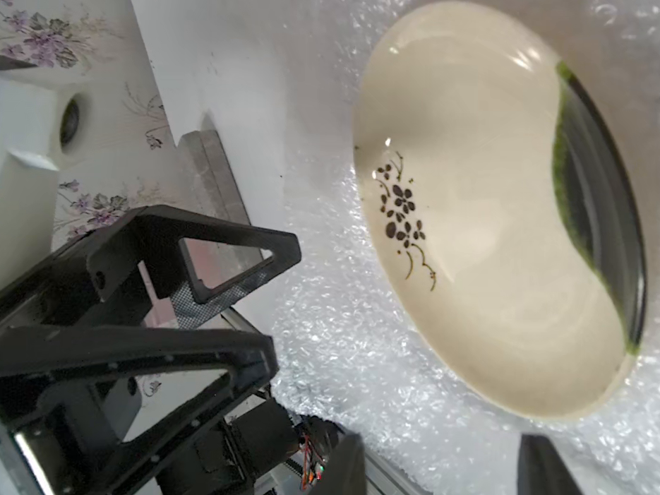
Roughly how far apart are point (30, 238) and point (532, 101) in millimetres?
195

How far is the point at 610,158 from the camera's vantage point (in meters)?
0.12

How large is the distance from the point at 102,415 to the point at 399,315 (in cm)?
15.0

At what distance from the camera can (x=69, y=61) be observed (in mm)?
718

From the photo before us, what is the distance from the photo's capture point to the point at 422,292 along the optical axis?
241 mm

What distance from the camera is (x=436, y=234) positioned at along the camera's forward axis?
22.5 cm

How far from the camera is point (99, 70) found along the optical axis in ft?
2.40

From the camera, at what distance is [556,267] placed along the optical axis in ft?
0.54

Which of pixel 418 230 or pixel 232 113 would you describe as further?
pixel 232 113

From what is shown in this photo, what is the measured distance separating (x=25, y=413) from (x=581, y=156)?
0.18 metres

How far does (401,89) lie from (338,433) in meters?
0.35

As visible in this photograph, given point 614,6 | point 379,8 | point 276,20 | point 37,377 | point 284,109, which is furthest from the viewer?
point 284,109

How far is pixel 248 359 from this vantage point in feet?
0.60

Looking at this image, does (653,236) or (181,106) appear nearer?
(653,236)

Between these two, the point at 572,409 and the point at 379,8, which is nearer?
the point at 572,409

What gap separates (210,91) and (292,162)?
176mm

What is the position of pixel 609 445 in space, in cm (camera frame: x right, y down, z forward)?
(10.8, 7.2, 17.3)

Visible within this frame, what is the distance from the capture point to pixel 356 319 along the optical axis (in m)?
0.34

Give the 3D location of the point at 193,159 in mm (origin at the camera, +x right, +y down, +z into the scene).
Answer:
(-130, -85, 510)

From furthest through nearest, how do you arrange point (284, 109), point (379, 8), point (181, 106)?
point (181, 106) > point (284, 109) > point (379, 8)

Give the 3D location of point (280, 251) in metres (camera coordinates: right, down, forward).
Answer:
(-0.023, 0.001, 0.261)

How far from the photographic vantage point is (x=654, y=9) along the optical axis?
0.10 m

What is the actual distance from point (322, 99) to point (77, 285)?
146 mm
